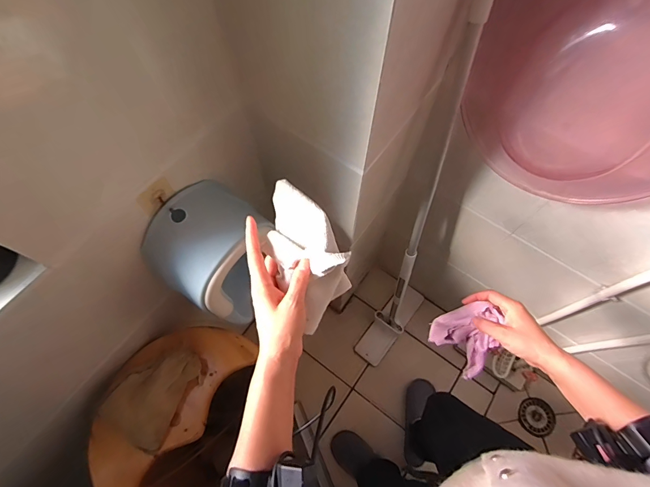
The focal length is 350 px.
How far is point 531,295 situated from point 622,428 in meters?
0.697

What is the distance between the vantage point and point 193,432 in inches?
30.08

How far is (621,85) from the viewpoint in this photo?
18.80 inches

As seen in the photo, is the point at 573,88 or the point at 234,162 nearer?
the point at 573,88

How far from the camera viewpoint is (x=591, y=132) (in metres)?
0.556

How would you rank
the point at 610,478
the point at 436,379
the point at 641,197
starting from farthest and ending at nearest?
1. the point at 436,379
2. the point at 641,197
3. the point at 610,478

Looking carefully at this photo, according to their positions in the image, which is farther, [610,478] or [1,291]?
[1,291]

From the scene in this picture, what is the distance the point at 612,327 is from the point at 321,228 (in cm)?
94.3

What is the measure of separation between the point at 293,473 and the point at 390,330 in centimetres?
116.6

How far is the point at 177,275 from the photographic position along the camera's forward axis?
2.058 ft

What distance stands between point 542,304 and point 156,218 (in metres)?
1.055

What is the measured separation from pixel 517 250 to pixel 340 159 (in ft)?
2.033

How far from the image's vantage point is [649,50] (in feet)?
1.376

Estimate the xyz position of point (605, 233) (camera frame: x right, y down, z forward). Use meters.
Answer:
(0.557, -0.021, 0.690)

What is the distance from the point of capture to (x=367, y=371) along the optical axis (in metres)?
1.416

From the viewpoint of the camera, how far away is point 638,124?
497 millimetres

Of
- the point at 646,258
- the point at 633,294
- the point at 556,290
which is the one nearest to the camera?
the point at 646,258

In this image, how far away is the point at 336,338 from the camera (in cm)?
145.4

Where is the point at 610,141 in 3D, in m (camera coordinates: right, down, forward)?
(0.448, -0.160, 0.545)

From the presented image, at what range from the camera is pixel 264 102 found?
1.947 feet

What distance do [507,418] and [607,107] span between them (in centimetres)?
129.5

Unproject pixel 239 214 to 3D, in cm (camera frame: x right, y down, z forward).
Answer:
(-16.6, -5.5, 67.3)

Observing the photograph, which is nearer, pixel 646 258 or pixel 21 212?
pixel 21 212
